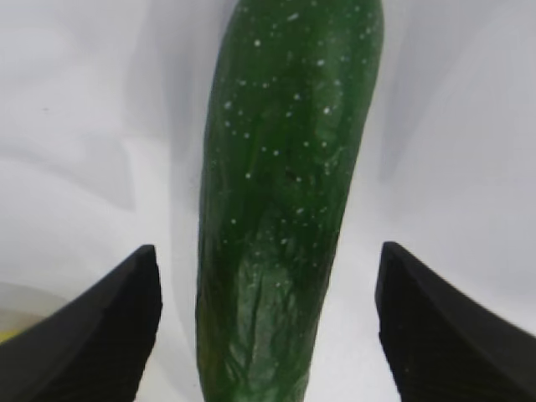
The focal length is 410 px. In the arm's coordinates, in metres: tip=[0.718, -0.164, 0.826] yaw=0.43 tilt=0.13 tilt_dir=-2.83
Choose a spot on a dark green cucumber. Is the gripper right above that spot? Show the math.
Dark green cucumber: at (284, 193)
Where the gripper would land: (265, 271)
Gap right in the picture ≈ 0.005 m
Gap up in the picture ≈ 0.028 m
Picture right, in the arm's axes = (cos(yaw), sin(yaw)) = (cos(0.43), sin(0.43)) = (0.909, 0.417)
Picture up, in the arm's axes = (-sin(yaw), cos(yaw)) = (-0.417, 0.909)
Move = gap right · picture right + gap up · picture up = 0.005 · (0.909, 0.417) + 0.028 · (-0.417, 0.909) = (-0.007, 0.028) m
New position = tip + move = (0.718, -0.164) + (-0.007, 0.028) = (0.711, -0.136) m
Length of the move = √((-0.007)² + 0.028²) = 0.029 m
Lined up (within 0.02 m)? 0.029 ≥ 0.02, so no
